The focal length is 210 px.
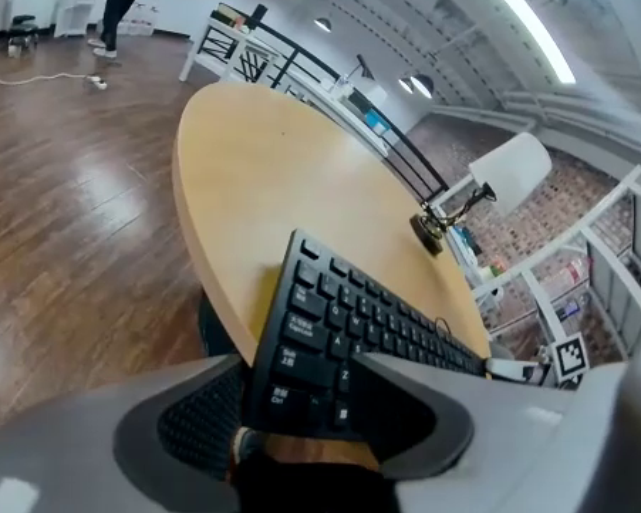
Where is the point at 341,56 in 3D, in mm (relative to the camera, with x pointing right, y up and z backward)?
(641, 4616, -3897)

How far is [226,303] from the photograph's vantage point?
124mm

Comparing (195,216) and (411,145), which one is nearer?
(195,216)

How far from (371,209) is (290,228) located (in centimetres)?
25.5

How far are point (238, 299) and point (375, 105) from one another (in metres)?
2.404

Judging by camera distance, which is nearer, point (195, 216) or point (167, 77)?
point (195, 216)

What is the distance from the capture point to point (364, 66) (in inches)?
65.89

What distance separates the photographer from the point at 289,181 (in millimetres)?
261

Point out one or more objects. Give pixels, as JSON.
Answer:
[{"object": "keyboard", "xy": [323, 331]}]

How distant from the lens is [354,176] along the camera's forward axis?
47.3cm

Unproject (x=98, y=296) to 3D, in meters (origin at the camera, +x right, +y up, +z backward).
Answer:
(-0.783, -0.151, -0.525)

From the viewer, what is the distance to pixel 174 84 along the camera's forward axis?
1.497m

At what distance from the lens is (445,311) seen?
15.75 inches

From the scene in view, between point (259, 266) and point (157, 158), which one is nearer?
point (259, 266)

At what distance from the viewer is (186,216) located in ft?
0.451

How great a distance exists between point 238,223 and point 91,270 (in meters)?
0.865

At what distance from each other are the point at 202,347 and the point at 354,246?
78.4 cm

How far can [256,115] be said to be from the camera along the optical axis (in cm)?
32.0
